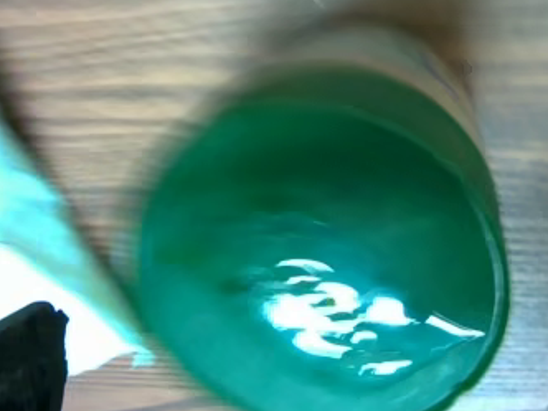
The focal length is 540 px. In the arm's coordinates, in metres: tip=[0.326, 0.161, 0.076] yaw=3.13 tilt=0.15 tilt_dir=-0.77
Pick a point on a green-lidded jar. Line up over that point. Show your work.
Green-lidded jar: at (322, 268)
Spot straight below the gripper: (347, 332)
Offset right in the image: about -0.003 m
Offset up in the image: about 0.017 m
Image right, in the arm's axes = (cos(yaw), sin(yaw)) = (cos(3.13), sin(3.13)) = (-1.000, 0.012)
Image up, in the arm's axes = (-sin(yaw), cos(yaw)) = (-0.012, -1.000)
Move = offset right * image right + offset up * image up = -0.003 * (-1.000, 0.012) + 0.017 * (-0.012, -1.000) = (0.003, -0.017) m
Target = tip + move = (0.326, 0.161) + (0.003, -0.017) = (0.329, 0.144) m
Distance to move = sqrt(0.003^2 + (-0.017)^2) = 0.017 m
Lined up before the move (within 0.02 m)? 0.017 < 0.02, so yes
